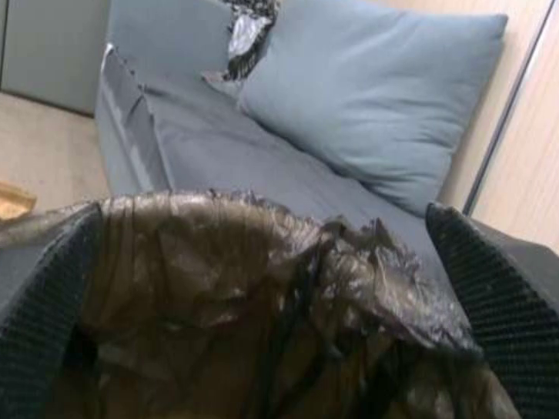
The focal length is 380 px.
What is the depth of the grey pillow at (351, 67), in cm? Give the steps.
Real span ≈ 59.4 cm
Endpoints: (272, 32), (469, 119)
Span in pixels = √((469 - 272)² + (119 - 32)²) = 215 px
Depth = focal length × real span / span in pixels = 380 × 59.4 / 215 = 105.0 cm
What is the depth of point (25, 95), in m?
1.618
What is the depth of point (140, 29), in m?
1.530
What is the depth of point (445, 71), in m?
0.919
